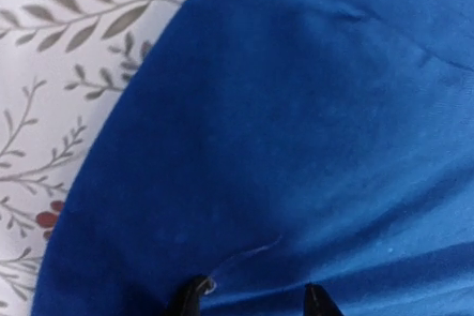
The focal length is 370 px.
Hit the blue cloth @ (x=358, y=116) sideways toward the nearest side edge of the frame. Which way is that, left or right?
Right.
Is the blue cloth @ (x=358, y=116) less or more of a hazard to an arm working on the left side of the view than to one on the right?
Less.
